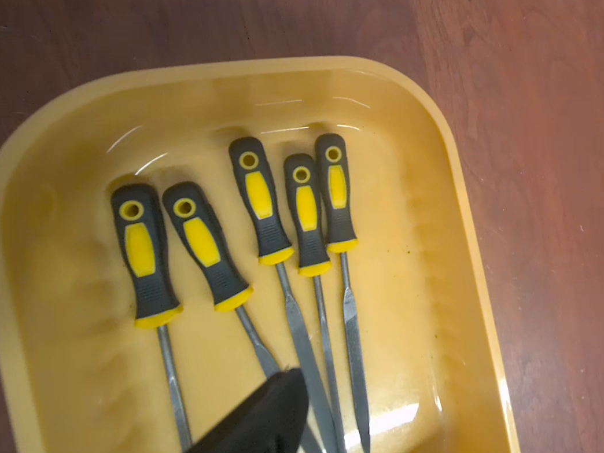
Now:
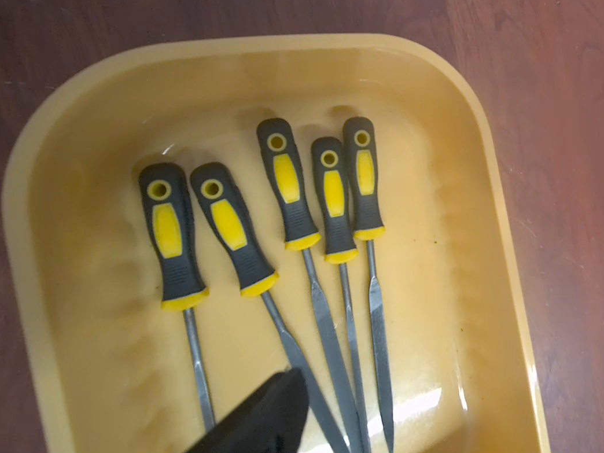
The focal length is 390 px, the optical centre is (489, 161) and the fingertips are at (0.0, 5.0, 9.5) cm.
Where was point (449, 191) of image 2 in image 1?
[420, 203]
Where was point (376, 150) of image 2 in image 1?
[347, 165]
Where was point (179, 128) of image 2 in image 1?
[151, 148]
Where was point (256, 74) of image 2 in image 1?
[228, 95]
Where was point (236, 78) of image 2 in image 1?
[209, 100]
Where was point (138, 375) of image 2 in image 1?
[111, 393]
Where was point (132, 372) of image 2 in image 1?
[106, 390]
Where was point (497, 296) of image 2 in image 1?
[468, 304]
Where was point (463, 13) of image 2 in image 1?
[432, 30]
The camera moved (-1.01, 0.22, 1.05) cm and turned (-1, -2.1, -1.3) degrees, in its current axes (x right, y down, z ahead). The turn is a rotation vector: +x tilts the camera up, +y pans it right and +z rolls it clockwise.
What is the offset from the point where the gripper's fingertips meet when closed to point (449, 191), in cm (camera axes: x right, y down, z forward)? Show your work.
Same point in image 1: (420, 203)
Lens distortion: small
With the camera's turn undone = (420, 203) rotated by (1, 2.1, 1.3) degrees = (434, 195)
Parallax in x = 434 - 449 = -15 px
Pixels from centre = 434 - 489 = -55 px
Depth = (focal length * move right - pixels from centre * move ahead) / parallax = (390 * (-1.01) - (-55) * 1.05) / (-15) = (-393.9 - (-57.75)) / (-15) = -336.15 / (-15) = 22.4 cm
Right of the camera = (x - centre x) * depth / focal length = (449 - 489) * 22.4 / 390 = -2.3 cm
Down from the camera = (y - centre y) * depth / focal length = (191 - 161) * 22.4 / 390 = 1.7 cm
From the fingertips = (right, down, depth) - fingertips = (-2.3, 1.7, 22.4) - (0.0, 5.0, 9.5) = (-2.3, -3.3, 12.9) cm
If I closed now, would that point be between the fingertips? no
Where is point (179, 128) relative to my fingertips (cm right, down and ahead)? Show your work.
Same point in image 1: (151, 148)
Lens distortion: small
With the camera's turn undone = (151, 148) rotated by (1, 2.1, 1.3) degrees = (175, 134)
Parallax in y = 134 - 128 = 6 px, too small to triangulate
Depth ≈ 18.4 cm
Right of the camera = (x - centre x) * depth / focal length = (179 - 489) * 18.4 / 390 = -14.6 cm
Down from the camera = (y - centre y) * depth / focal length = (128 - 161) * 18.4 / 390 = -1.6 cm
From the fingertips = (right, down, depth) - fingertips = (-14.6, -1.6, 18.4) - (0.0, 5.0, 9.5) = (-14.6, -6.6, 8.9) cm
If I closed now, would that point be between the fingertips? no
